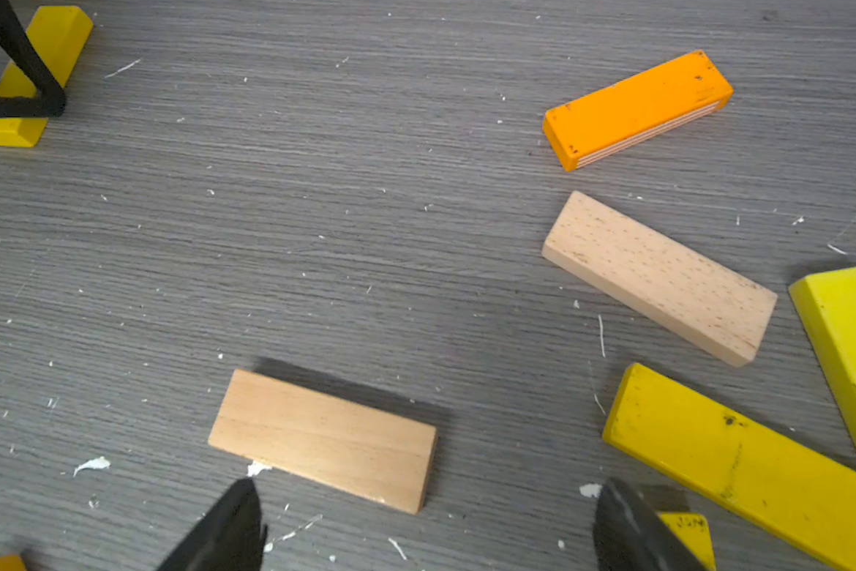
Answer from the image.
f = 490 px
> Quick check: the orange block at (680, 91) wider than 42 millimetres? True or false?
false
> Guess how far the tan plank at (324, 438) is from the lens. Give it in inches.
around 7.5 inches
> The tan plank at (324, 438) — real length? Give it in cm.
around 8.9 centimetres
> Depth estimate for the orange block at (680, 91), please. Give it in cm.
around 23.9 centimetres
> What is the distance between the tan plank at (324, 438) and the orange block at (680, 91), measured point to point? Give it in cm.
around 21.8 centimetres
